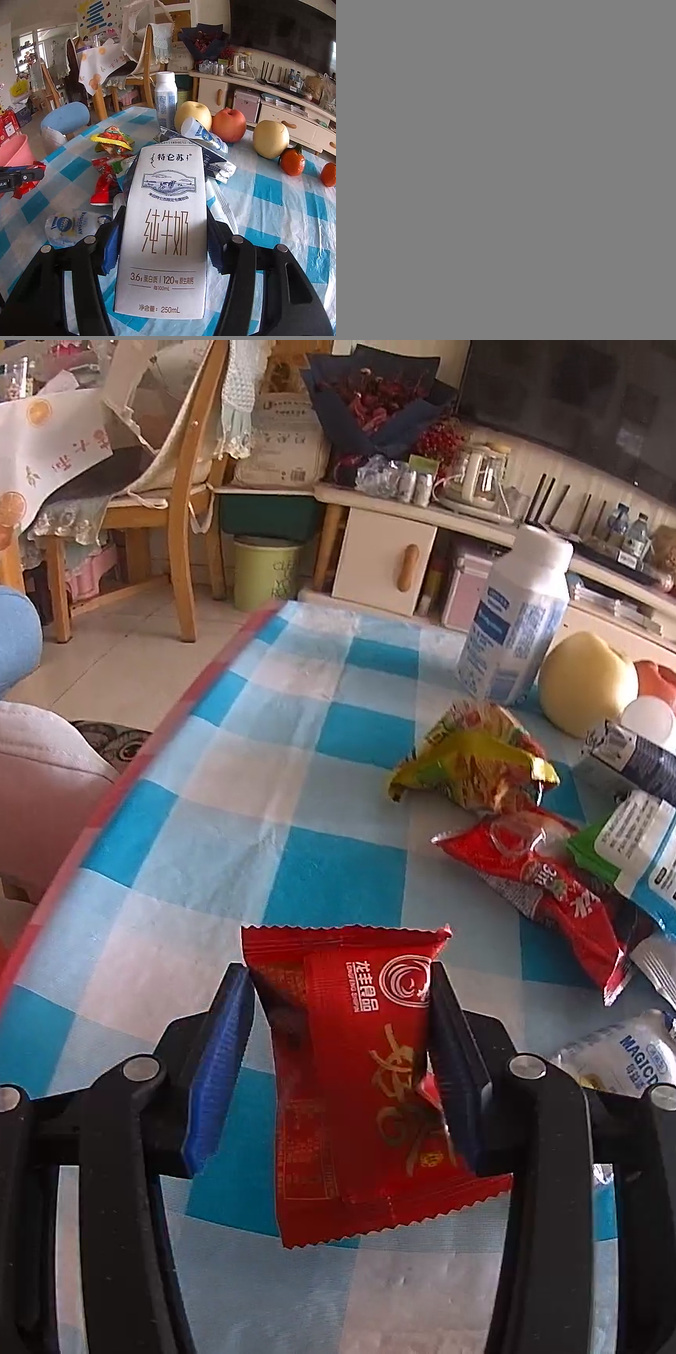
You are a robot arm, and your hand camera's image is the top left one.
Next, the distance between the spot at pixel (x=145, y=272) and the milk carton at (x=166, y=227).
approximately 0.031 m
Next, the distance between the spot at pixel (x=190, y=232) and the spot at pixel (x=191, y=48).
approximately 1.444 m
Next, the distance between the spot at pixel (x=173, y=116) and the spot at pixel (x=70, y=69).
approximately 1.317 m
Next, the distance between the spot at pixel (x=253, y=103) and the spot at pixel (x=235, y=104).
approximately 0.155 m
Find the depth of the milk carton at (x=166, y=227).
approximately 0.091 m
